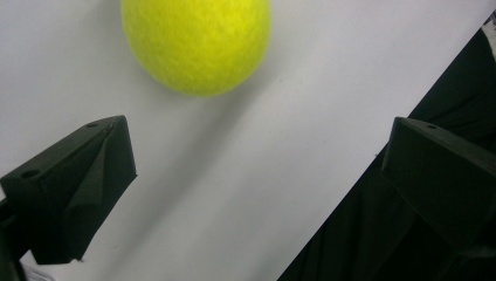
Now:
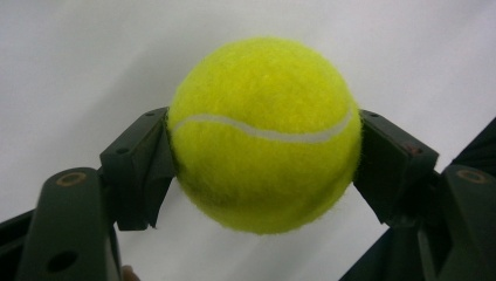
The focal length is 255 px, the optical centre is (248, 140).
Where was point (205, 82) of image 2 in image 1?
out of view
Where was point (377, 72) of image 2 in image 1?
[319, 30]
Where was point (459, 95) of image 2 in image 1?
[401, 54]
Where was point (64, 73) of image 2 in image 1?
out of view
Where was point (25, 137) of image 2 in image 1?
out of view
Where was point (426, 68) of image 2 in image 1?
[366, 28]
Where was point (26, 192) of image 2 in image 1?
out of view
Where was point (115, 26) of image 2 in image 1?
out of view
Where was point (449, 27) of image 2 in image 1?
out of view
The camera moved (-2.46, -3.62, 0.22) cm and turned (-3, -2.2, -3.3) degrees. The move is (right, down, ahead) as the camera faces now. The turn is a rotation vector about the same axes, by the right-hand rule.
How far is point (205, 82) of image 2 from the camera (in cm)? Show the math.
In image 1: out of view, so can't triangulate
Estimated depth ≈ 6.4 cm
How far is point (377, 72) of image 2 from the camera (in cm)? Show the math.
In image 1: (319, 30)
Lens distortion: small
Without the rotation = (319, 30) rotated by (3, 2.2, 3.3) degrees = (338, 17)
Disparity in y = 17 - 72 = -55 px
Pixels from centre = 17 - 140 = -123 px
Depth = (focal length * move down - pixels from centre * move ahead) / disparity = (255 * (-3.62) - (-123) * 0.22) / (-55) = (-923.1 - (-27.06)) / (-55) = -896.04 / (-55) = 16.3 cm
